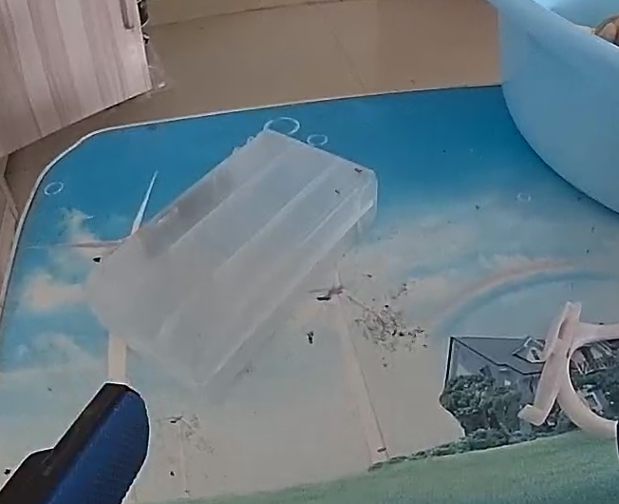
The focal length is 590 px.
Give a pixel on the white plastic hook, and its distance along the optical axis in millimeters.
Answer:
(557, 359), 184 millimeters

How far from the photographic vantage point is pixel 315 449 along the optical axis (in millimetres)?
186

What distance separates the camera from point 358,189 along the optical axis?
0.753 feet

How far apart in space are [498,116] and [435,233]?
0.106 metres

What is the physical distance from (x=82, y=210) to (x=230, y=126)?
94mm

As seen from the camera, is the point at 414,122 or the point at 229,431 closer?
the point at 229,431

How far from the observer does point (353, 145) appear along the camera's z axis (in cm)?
29.8

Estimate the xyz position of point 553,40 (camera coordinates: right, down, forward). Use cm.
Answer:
(8.6, -7.5, 18.6)

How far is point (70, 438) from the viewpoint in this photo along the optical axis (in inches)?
3.56

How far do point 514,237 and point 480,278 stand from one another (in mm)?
31

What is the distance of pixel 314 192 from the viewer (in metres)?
0.229

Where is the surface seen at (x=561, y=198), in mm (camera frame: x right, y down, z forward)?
(122, -26, 265)

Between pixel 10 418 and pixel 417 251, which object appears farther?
pixel 417 251

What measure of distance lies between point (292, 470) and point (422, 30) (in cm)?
153.2

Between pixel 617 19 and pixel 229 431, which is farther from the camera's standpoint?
pixel 617 19

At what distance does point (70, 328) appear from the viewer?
22.6 cm

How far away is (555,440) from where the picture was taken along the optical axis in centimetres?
18.1

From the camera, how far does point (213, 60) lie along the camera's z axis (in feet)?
4.655
